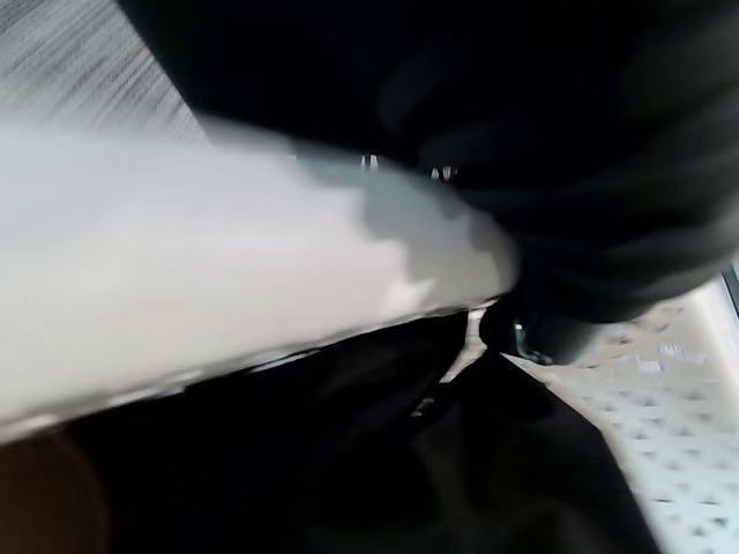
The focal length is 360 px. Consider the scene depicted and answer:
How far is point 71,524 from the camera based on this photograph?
87 mm

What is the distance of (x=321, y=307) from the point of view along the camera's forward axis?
7.1 cm

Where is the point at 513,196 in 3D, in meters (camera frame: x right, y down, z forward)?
(0.025, -0.018, 0.066)

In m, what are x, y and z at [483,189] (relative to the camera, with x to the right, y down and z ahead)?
(0.020, -0.020, 0.068)

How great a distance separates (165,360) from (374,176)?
0.050 m

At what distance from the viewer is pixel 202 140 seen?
5.6 cm

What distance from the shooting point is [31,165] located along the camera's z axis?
45mm

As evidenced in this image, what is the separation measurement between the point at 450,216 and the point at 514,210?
15 millimetres

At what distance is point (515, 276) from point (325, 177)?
5.3 cm

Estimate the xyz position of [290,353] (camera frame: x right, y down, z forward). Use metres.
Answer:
(-0.019, 0.012, 0.080)

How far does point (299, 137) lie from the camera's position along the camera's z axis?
2.84 inches

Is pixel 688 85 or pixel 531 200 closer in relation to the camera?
pixel 688 85

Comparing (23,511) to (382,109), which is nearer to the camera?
(382,109)

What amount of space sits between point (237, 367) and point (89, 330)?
0.030 m

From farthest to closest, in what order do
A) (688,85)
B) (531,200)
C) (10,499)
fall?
(10,499) → (531,200) → (688,85)

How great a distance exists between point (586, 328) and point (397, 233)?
0.171ft

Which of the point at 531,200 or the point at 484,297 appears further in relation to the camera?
the point at 484,297

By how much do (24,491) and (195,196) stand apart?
0.303ft

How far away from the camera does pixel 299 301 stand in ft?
0.224

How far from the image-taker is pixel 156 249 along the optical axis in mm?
53

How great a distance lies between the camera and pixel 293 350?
0.077 metres

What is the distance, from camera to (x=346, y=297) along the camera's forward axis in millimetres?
73

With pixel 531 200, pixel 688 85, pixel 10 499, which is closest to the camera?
pixel 688 85
